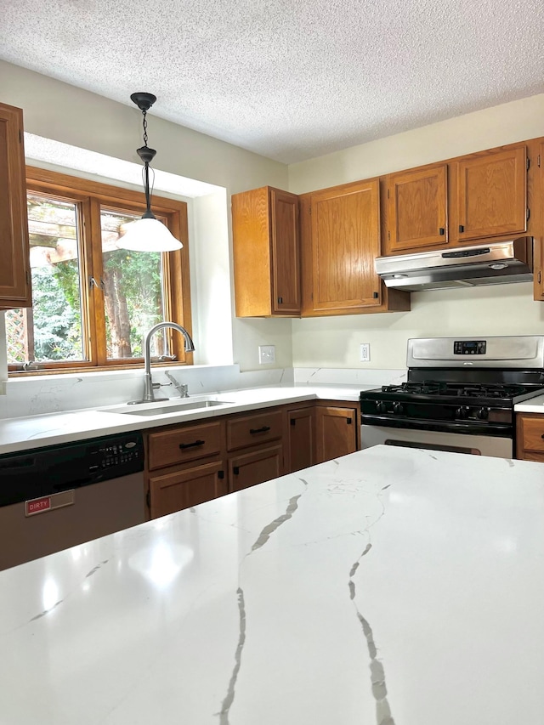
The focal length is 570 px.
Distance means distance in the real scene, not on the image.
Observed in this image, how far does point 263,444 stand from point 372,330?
1203mm

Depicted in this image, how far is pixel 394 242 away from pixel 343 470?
90.2 inches

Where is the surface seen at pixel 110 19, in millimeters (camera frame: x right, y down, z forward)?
(-633, -1339, 2230)

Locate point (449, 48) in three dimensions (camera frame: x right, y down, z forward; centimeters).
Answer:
(78, -139, 252)

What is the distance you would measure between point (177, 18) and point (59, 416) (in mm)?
1753

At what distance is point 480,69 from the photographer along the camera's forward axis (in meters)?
2.73

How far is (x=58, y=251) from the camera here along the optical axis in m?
3.09

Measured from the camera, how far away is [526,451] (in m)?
2.55

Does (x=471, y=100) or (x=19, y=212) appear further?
(x=471, y=100)

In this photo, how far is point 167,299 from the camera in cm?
372

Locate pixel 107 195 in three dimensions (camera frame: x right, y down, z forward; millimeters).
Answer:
(-948, -966, 3291)

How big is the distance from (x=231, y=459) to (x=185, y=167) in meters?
1.77

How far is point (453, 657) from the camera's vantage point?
543 mm

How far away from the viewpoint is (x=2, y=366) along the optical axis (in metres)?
2.62

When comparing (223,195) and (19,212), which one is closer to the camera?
(19,212)

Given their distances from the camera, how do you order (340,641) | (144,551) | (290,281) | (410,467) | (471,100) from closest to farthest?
(340,641) → (144,551) → (410,467) → (471,100) → (290,281)

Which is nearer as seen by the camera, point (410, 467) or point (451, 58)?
point (410, 467)

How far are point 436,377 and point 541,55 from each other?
172 centimetres

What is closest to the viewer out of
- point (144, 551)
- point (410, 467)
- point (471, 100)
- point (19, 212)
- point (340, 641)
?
point (340, 641)

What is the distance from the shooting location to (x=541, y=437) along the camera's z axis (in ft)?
8.23

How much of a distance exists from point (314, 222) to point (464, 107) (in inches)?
42.0

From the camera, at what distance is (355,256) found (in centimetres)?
346

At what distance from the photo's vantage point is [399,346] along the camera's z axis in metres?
3.64
